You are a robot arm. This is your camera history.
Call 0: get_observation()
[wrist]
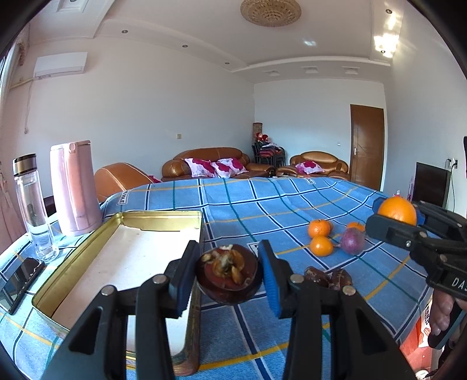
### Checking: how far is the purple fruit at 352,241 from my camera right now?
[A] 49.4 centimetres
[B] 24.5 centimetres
[B]

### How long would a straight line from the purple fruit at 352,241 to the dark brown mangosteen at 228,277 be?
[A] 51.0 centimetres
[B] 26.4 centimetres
[B]

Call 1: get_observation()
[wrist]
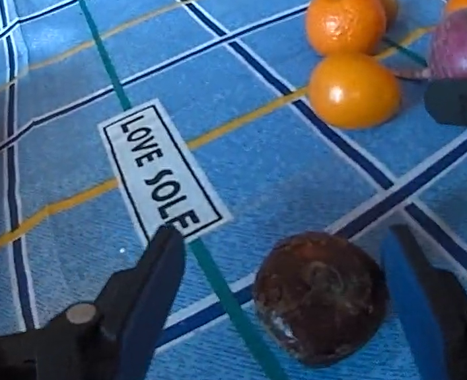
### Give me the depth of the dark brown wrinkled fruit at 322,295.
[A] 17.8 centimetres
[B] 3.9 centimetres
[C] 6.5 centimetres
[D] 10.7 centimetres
[D]

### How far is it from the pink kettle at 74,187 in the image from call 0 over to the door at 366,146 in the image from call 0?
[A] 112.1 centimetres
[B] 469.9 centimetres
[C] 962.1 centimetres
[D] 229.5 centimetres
[B]

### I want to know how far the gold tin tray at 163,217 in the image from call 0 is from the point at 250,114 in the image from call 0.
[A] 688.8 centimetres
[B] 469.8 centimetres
[B]

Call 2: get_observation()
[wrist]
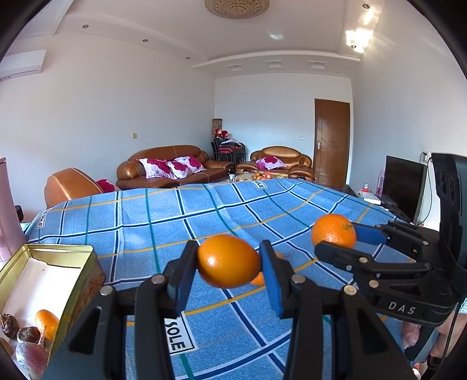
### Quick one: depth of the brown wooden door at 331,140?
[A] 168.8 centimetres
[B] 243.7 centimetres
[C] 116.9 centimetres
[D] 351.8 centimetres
[D]

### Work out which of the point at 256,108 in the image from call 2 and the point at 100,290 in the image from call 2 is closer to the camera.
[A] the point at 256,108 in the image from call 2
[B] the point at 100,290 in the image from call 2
[B]

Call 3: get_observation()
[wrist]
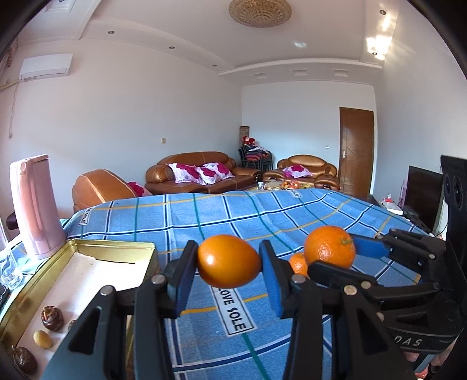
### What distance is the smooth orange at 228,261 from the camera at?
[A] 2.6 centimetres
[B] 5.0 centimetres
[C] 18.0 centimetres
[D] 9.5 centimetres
[D]

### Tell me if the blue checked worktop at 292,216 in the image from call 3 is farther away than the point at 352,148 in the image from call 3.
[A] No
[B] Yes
[A]

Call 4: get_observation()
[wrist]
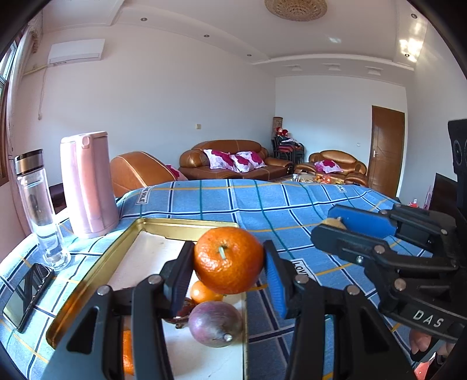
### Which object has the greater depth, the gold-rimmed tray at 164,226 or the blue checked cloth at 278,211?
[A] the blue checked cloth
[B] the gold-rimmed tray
[A]

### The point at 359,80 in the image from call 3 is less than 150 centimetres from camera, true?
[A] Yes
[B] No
[B]

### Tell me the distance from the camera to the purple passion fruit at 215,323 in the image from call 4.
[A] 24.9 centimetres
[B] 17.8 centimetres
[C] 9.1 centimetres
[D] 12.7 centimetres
[D]

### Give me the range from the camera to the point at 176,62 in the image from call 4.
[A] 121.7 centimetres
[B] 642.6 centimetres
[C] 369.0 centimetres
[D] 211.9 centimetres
[D]

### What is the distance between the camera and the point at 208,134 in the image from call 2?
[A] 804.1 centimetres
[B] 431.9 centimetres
[B]

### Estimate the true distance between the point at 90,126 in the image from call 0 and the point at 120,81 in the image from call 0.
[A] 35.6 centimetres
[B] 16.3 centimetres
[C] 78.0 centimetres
[C]

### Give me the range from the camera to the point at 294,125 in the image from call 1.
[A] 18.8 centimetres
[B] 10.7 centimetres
[A]

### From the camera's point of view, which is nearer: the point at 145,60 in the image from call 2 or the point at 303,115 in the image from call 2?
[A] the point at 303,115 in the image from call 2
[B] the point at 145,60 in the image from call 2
[B]

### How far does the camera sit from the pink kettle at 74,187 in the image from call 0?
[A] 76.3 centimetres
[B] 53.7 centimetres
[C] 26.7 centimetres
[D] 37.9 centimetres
[C]

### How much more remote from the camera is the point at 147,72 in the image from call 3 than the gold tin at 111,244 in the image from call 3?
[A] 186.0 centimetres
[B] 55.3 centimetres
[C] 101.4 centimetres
[A]

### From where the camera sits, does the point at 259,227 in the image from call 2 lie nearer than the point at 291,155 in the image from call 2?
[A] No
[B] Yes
[B]

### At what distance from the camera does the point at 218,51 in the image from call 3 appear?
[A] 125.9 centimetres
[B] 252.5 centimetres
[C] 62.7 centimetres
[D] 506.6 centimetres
[B]

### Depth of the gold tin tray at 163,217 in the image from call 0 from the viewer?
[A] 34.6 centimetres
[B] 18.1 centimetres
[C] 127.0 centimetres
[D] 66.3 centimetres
[A]

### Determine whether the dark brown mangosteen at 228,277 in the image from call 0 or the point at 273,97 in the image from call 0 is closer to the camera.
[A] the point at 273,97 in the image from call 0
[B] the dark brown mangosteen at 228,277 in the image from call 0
[B]

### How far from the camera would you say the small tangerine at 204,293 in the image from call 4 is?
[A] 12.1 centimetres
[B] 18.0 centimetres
[B]

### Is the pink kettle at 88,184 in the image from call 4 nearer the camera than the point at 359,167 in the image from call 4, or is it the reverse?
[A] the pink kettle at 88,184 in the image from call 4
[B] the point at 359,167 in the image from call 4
[A]

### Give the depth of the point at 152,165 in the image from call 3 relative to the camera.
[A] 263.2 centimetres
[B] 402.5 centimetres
[A]

